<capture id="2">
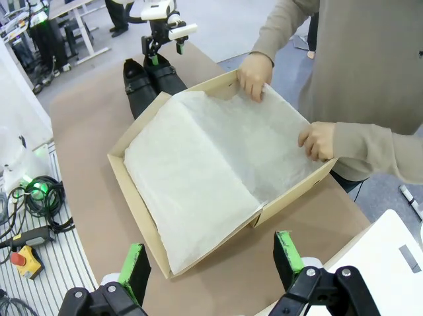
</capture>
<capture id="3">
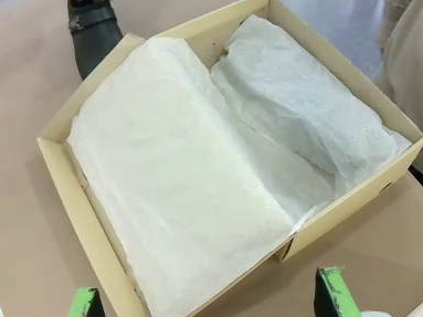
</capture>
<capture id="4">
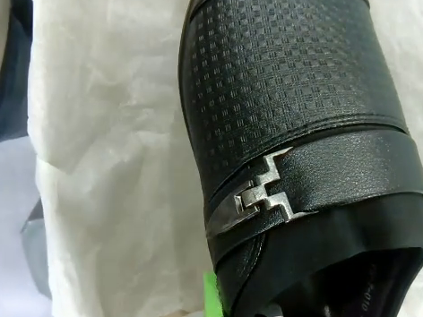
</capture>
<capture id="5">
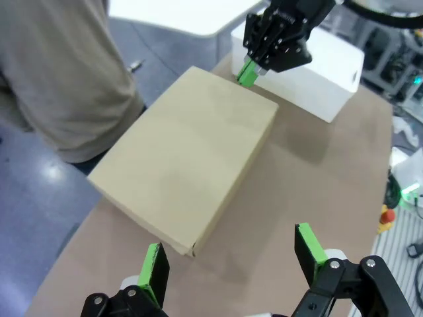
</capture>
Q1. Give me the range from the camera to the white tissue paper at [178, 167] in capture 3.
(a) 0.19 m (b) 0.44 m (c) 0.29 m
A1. b

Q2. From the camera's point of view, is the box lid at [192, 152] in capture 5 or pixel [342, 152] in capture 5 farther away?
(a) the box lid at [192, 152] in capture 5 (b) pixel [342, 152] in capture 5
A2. b

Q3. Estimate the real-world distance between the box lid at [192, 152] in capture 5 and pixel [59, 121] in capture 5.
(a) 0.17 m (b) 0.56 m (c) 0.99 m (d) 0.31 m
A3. d

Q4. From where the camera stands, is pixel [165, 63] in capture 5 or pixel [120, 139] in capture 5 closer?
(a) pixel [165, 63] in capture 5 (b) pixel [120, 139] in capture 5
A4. b

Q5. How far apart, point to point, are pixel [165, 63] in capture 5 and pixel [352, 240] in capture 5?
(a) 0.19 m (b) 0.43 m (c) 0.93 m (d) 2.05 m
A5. d

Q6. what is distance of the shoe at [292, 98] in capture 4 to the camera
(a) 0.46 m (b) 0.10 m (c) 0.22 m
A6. b

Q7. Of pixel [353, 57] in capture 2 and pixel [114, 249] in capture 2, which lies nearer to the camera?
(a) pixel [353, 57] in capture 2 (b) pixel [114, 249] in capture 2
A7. a

